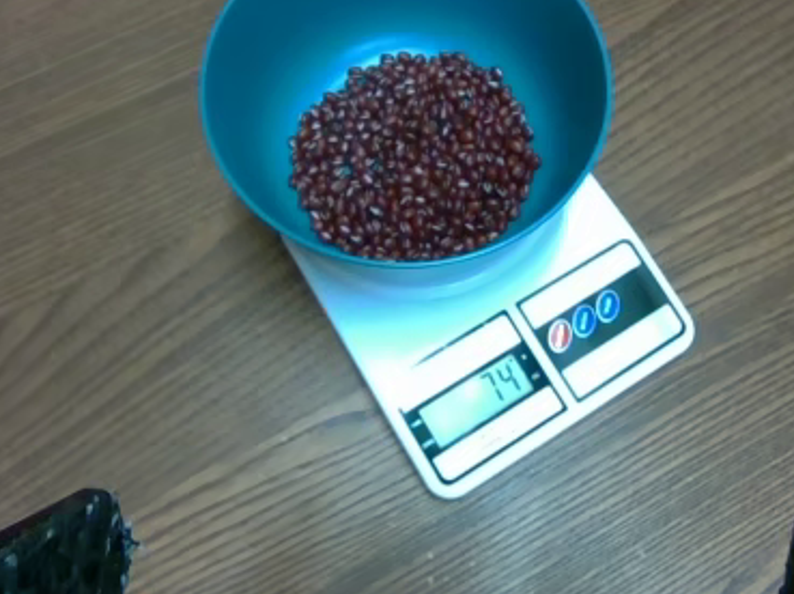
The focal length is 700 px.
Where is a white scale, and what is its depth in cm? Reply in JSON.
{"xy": [504, 338], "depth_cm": 33.4}
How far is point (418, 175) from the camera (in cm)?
32.9
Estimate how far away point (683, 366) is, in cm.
35.4
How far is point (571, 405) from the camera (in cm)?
33.1
